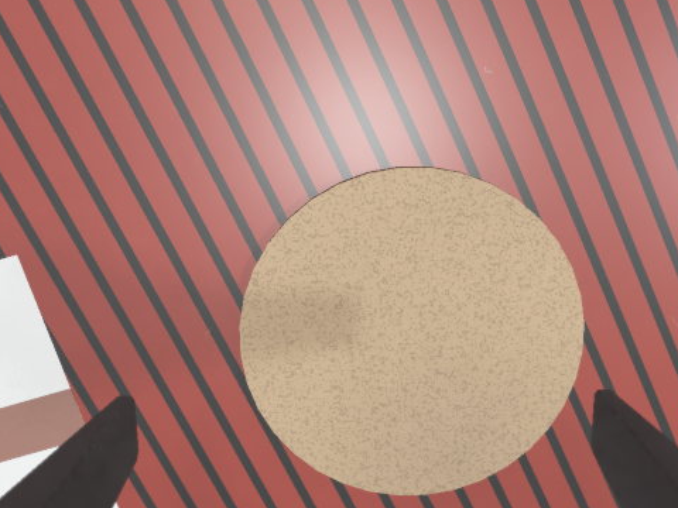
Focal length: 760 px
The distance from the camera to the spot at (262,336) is 0.231 meters.
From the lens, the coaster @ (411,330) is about 0.230 meters away.
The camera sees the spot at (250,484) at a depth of 0.247 meters.
